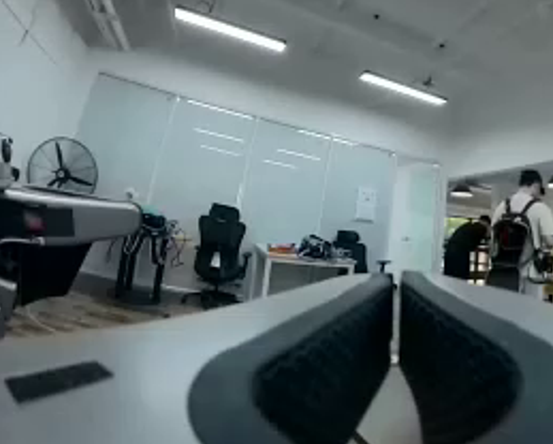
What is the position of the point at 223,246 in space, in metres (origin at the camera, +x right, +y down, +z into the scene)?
(-0.589, 0.275, 3.857)

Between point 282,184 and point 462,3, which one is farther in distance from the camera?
point 282,184

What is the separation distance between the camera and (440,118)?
486.2cm

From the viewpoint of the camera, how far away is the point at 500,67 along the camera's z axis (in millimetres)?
3538

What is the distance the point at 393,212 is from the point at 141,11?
4.767 m

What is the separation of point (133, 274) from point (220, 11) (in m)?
3.482

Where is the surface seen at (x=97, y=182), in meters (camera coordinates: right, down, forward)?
(-2.270, -0.380, 4.170)

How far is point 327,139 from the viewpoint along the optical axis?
4.579m

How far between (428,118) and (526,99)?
5.899 ft

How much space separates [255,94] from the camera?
4.391 metres

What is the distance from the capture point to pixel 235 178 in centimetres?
444.6

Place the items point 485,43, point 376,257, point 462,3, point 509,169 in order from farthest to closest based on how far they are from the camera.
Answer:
point 376,257 > point 509,169 > point 485,43 > point 462,3

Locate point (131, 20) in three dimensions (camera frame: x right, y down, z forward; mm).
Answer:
(-2230, -2587, 4059)

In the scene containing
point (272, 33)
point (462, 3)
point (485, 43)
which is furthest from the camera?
point (272, 33)

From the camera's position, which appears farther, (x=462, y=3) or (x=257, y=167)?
(x=257, y=167)

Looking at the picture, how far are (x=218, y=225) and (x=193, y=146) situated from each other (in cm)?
122.2

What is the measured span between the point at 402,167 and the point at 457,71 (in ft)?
6.109

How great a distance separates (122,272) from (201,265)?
863 mm

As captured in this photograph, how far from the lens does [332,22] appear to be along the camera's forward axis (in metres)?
3.357

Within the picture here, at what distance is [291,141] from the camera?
450.4 cm

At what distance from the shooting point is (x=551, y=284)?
2.147m

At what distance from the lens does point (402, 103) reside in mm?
4728
